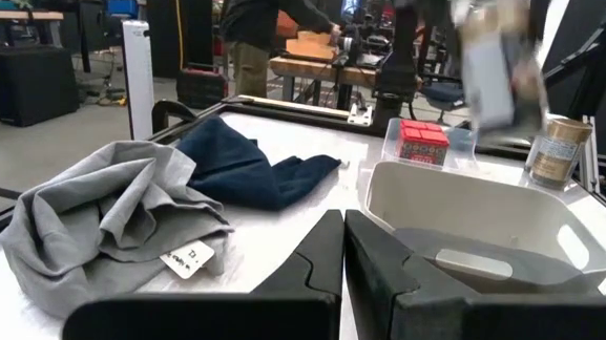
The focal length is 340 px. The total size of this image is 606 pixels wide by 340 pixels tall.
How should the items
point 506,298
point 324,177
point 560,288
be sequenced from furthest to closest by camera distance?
point 324,177, point 560,288, point 506,298

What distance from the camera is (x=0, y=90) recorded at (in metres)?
2.82

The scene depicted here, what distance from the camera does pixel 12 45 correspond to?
3158 mm

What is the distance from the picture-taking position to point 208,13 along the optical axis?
11.359 feet

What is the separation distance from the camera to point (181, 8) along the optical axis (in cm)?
352.5

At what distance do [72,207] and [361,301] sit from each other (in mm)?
320

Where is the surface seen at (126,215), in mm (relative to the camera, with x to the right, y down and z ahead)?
(-156, 40, 306)

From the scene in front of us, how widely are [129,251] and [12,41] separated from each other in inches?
157.58

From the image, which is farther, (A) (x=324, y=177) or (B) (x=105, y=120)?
(B) (x=105, y=120)

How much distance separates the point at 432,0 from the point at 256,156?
0.27 m

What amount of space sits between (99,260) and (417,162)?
408 mm

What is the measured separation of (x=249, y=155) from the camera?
458mm

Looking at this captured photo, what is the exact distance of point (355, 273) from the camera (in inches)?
3.32

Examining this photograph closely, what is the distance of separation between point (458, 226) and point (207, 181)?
0.32m

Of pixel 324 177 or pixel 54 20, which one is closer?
pixel 324 177

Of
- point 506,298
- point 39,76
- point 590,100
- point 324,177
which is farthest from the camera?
point 39,76

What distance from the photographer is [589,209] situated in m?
0.51

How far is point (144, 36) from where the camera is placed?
213.4cm

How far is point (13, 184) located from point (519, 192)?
2650mm

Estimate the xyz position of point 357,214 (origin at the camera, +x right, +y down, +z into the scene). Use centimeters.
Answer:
(1.6, 1.3, 9.9)

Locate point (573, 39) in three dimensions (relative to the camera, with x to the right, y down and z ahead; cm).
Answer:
(225.7, -109.0, 272.2)

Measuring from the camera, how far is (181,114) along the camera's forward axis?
0.66 m

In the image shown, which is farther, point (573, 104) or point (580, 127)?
point (573, 104)
